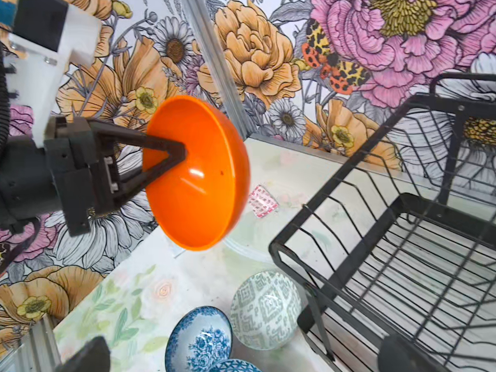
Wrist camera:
Q1. Which is closer to the gripper's jaws: the plain orange bowl at x=199, y=193, or the patterned bowl at x=201, y=337?
A1. the plain orange bowl

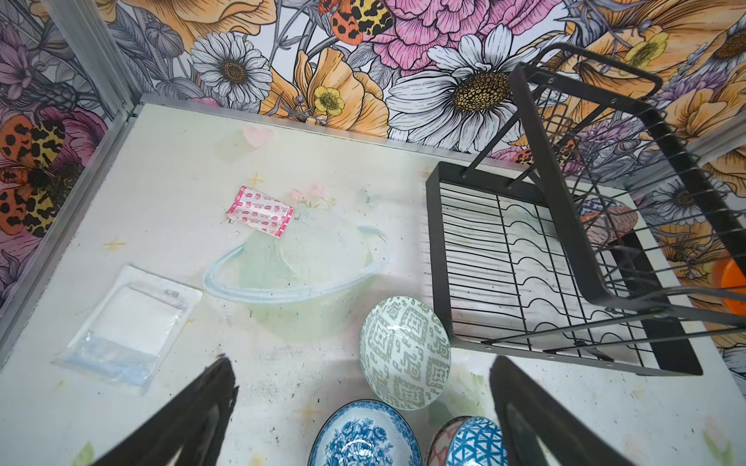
Q2. Which is closer to the gripper's jaws: the blue floral bowl at x=366, y=435, or the pink-and-white printed packet?
A2. the blue floral bowl

